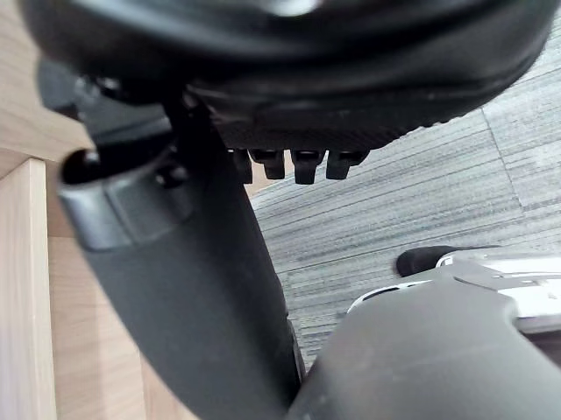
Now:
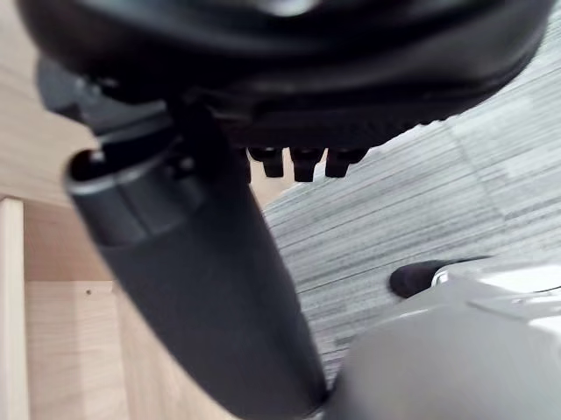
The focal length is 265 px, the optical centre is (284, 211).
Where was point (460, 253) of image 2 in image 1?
[471, 241]
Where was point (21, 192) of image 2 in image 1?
[43, 154]
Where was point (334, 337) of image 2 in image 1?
[335, 311]
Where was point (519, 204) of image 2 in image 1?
[542, 195]
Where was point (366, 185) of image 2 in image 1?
[384, 163]
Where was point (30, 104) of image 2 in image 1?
hidden
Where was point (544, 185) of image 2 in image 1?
out of view
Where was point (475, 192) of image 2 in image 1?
[498, 179]
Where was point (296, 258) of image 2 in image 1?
[305, 233]
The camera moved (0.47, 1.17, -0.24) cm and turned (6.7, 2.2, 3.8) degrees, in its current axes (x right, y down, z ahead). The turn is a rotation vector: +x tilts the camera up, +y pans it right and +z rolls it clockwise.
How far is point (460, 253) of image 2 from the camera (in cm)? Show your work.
Match in image 1: (471, 241)
Lens distortion: small
Corrected for the turn = (471, 241) rotated by (-6.7, -2.2, -3.8) degrees = (462, 260)
Disparity in y = 260 - 253 = 7 px, too small to triangulate
Depth by eye ≈ 51.9 cm
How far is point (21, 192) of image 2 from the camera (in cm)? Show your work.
Match in image 1: (43, 154)
Lens distortion: small
Corrected for the turn = (43, 154) rotated by (-6.7, -2.2, -3.8) degrees = (25, 201)
Disparity in y = 201 - 192 = 9 px, too small to triangulate
Depth by eye ≈ 32.2 cm
